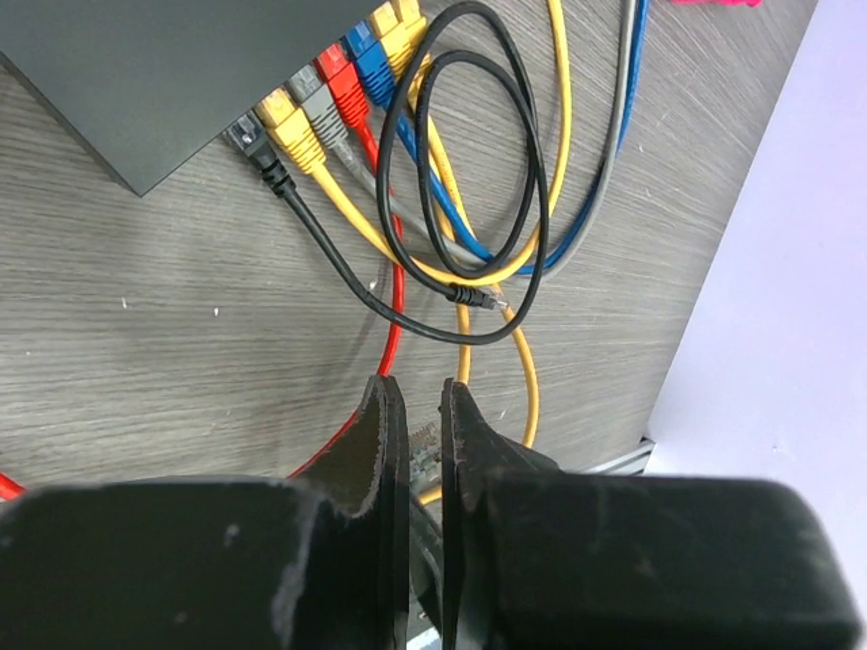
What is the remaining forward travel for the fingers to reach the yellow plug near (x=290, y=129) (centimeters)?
9.6
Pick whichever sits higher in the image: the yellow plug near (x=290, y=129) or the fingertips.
the yellow plug near (x=290, y=129)
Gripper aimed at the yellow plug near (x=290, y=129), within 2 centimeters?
nope
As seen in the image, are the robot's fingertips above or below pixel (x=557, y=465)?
above
